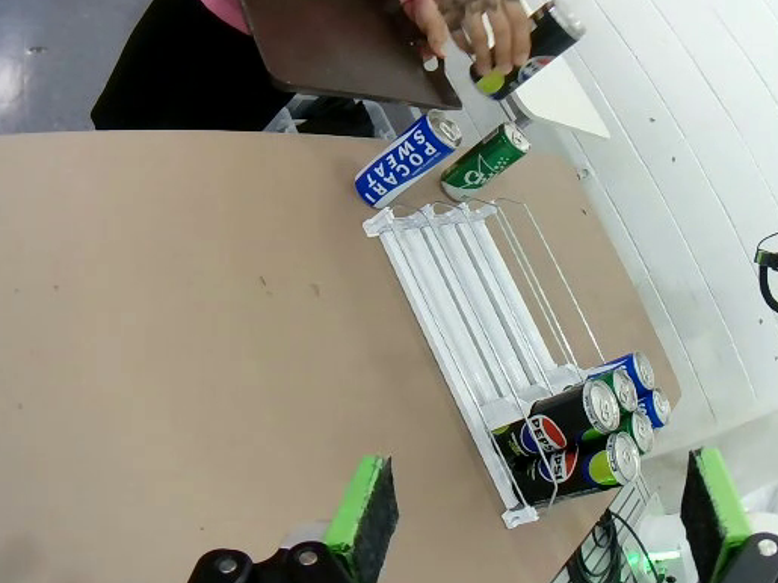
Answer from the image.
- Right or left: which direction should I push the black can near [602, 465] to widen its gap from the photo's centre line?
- right
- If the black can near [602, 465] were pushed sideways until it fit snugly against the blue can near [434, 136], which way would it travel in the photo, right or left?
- left
